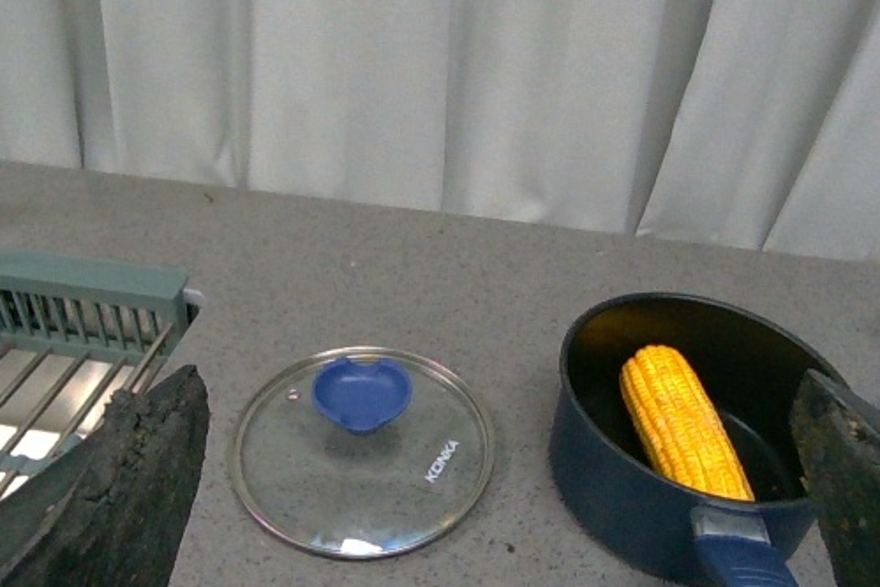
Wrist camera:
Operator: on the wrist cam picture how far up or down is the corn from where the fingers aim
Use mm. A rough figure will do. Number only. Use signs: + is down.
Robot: 216
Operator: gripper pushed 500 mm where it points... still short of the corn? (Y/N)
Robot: N.
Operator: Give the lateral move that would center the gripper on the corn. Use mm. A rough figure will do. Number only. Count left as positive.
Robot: -134
